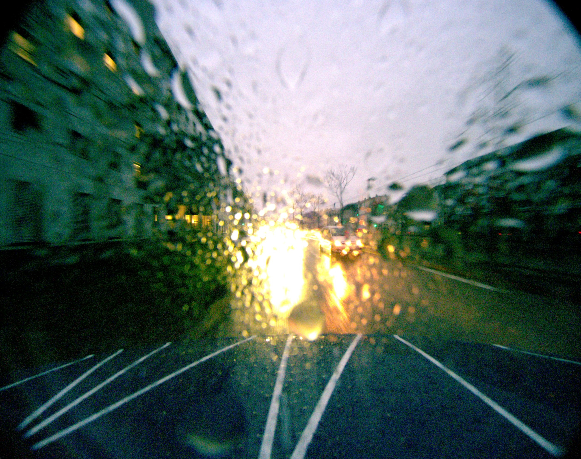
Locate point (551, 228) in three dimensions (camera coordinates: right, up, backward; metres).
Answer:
(17.41, 0.19, -13.67)

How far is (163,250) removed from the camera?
36.6ft

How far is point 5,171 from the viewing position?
866cm

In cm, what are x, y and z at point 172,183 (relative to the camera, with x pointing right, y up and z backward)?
(-426, 172, -727)

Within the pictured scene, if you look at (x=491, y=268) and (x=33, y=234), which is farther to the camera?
(x=33, y=234)

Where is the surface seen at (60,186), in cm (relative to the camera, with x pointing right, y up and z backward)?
(-1241, 245, -1096)

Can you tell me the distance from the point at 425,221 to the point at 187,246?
55955mm

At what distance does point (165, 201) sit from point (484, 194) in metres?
53.8

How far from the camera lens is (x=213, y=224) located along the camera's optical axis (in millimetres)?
42182

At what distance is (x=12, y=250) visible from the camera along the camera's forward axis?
29.2 ft

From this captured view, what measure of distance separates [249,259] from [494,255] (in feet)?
32.3

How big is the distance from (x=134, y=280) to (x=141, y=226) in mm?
16038

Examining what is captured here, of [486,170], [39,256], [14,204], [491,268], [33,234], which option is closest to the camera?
[491,268]

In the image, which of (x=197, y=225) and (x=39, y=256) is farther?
(x=197, y=225)

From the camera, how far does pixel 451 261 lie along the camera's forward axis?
7375 millimetres

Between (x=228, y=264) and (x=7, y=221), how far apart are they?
374 inches

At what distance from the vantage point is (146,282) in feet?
17.2

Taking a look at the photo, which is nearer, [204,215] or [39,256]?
[39,256]

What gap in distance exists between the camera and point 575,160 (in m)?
28.0

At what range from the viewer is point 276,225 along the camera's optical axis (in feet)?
52.9

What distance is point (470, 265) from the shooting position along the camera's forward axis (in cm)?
673

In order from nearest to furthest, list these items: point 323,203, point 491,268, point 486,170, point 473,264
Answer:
point 491,268
point 473,264
point 323,203
point 486,170

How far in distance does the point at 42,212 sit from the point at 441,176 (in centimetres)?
3149
